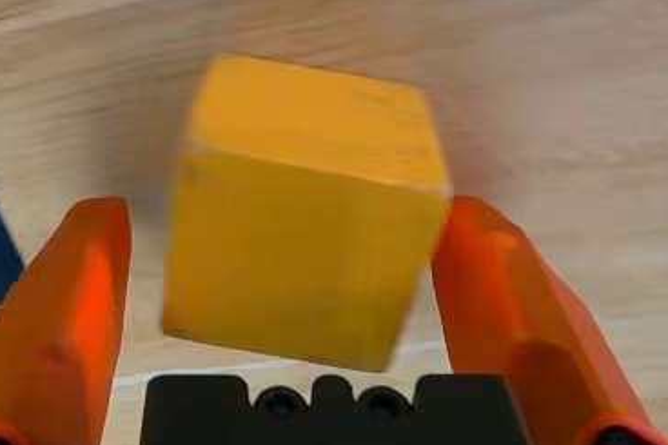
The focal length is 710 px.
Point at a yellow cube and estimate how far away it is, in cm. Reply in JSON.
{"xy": [313, 191], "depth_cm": 10.8}
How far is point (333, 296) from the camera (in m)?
0.119
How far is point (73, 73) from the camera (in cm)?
14.0
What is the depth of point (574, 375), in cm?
9.7
